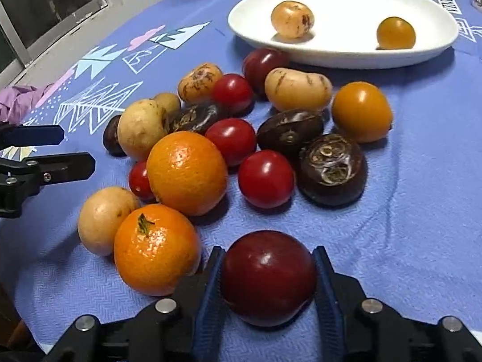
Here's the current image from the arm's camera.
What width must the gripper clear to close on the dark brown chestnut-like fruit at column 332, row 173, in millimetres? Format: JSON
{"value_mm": 37}
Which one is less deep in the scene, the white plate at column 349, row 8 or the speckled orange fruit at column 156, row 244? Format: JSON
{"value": "speckled orange fruit"}
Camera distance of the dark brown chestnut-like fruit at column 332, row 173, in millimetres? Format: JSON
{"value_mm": 136}
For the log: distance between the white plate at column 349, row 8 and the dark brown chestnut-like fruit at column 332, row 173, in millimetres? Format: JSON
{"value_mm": 294}
